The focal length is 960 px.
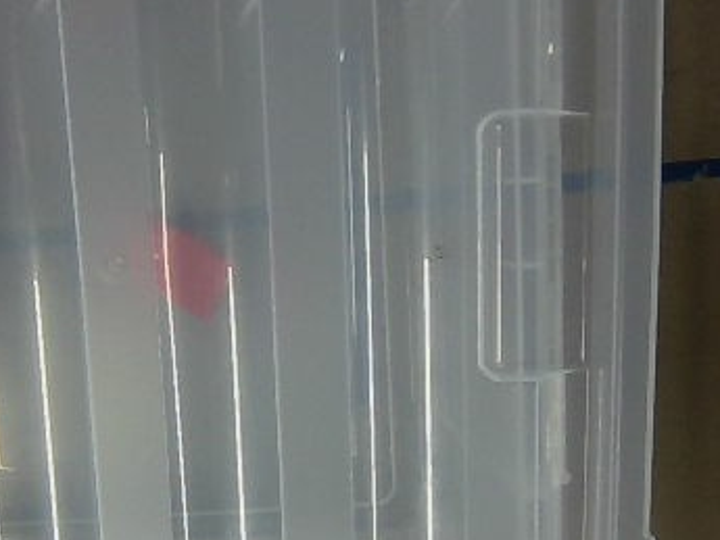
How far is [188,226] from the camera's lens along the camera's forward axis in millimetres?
387

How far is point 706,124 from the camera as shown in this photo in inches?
19.23

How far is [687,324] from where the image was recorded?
0.499 metres

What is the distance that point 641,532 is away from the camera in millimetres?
323

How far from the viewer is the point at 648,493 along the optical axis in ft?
1.058

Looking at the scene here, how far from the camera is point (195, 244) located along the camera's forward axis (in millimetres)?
388

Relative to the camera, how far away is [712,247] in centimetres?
49.5
